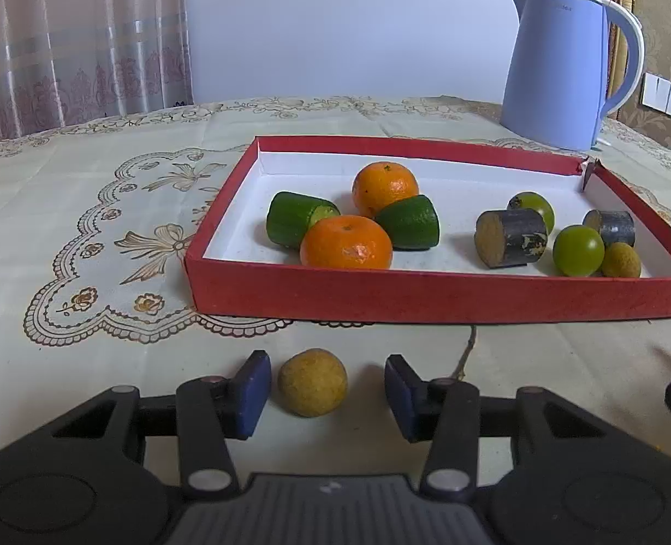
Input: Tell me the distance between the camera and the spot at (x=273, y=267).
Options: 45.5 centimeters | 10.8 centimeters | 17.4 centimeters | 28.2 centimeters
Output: 17.4 centimeters
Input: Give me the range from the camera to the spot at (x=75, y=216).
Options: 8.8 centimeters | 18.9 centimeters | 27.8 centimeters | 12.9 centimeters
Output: 27.8 centimeters
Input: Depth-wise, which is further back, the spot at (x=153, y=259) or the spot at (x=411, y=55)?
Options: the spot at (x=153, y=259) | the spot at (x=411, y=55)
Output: the spot at (x=411, y=55)
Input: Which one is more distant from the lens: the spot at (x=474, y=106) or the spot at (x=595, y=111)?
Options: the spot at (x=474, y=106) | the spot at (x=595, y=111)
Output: the spot at (x=474, y=106)
